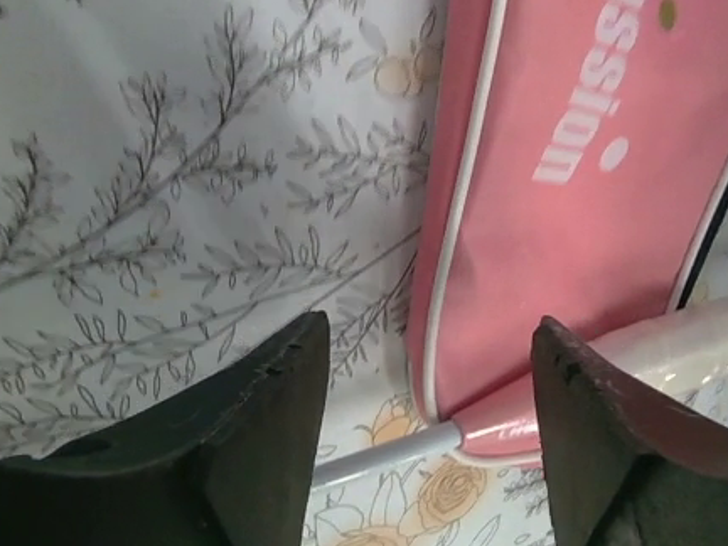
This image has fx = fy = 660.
Point 553,120 has a depth from the camera of fifteen centimetres.
As for point 597,9 and point 272,366, the farther away is point 597,9.
From the lens, point 297,388 is about twelve centimetres away.
The camera sees point 536,509 at a depth of twenty-four centimetres.
The picture puts point 454,289 at a depth of seventeen centimetres.
The straight-line distance between point 673,337 and point 536,509 is nine centimetres.
